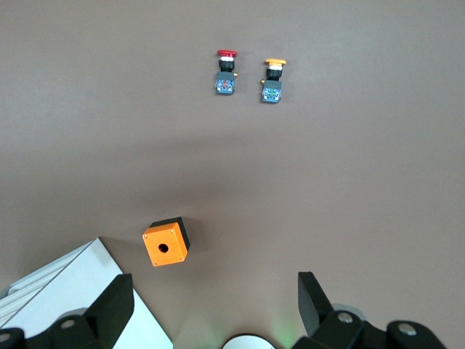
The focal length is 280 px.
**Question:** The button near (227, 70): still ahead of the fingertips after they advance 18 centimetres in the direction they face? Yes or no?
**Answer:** Yes

